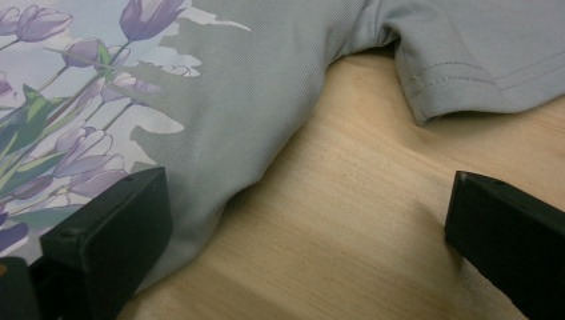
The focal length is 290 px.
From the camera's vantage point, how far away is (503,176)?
0.347 ft

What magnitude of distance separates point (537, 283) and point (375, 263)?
0.133ft

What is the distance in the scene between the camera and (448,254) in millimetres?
94

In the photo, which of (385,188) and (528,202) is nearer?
(528,202)

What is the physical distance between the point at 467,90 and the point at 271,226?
0.078 metres

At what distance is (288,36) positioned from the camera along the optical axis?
0.341 feet

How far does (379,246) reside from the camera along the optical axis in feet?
0.312

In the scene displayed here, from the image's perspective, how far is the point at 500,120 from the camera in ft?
0.381

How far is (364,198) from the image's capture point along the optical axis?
0.102 meters

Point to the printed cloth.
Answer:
(133, 120)

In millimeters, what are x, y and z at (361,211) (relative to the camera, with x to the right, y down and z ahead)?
(28, 18, 100)

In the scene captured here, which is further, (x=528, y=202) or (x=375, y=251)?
(x=375, y=251)

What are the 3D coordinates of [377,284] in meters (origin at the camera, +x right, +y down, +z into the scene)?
(0.030, 0.039, 0.090)

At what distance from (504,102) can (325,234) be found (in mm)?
79

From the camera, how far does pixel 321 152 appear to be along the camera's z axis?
4.32 inches

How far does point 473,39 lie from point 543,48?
0.026m

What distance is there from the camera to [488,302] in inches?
3.46

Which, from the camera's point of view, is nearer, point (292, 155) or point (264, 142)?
point (264, 142)
